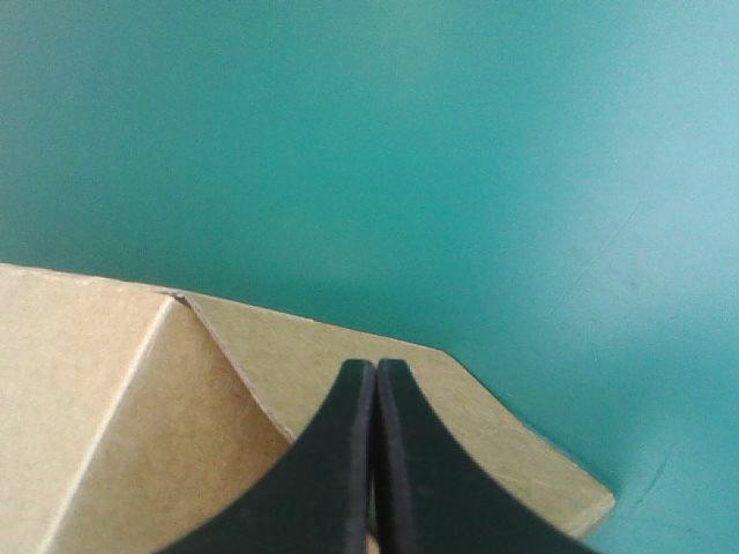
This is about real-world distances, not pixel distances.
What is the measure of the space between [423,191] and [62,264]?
33.5 cm

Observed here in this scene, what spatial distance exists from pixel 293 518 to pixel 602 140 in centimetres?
26.1

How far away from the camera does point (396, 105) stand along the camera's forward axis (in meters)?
0.342

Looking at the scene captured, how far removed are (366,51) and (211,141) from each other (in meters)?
0.136

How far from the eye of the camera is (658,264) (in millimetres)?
261

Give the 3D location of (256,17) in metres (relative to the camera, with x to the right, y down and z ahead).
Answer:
(-0.080, -0.166, 0.410)

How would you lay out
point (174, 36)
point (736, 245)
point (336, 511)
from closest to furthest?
1. point (336, 511)
2. point (736, 245)
3. point (174, 36)

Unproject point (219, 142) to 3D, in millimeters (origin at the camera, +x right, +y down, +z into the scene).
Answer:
(-108, -78, 415)

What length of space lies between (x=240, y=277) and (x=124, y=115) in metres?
0.193

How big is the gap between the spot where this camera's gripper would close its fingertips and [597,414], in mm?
184

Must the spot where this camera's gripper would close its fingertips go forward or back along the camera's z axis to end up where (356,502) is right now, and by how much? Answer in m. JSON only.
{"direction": "back", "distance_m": 0.052}

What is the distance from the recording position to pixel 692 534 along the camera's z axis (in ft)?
0.797

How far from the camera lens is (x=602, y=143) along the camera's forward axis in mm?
280

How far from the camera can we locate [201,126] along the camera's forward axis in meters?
0.426

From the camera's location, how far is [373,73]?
13.91 inches

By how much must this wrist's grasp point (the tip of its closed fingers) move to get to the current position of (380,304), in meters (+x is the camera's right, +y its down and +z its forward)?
(0.006, -0.001, 0.209)

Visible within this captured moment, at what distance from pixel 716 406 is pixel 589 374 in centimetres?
5.1

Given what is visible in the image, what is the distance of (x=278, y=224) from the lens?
377mm

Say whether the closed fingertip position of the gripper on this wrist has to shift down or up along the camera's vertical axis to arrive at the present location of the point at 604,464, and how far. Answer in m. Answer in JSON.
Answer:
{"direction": "down", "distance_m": 0.066}

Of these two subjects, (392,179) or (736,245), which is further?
(392,179)

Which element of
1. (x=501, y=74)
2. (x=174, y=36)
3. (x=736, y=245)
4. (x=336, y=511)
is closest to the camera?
(x=336, y=511)

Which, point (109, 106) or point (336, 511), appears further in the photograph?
point (109, 106)

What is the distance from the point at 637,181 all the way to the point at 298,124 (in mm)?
211

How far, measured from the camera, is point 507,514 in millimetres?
68

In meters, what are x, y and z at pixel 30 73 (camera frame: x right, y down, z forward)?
(-0.328, -0.172, 0.559)

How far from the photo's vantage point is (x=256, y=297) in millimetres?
380
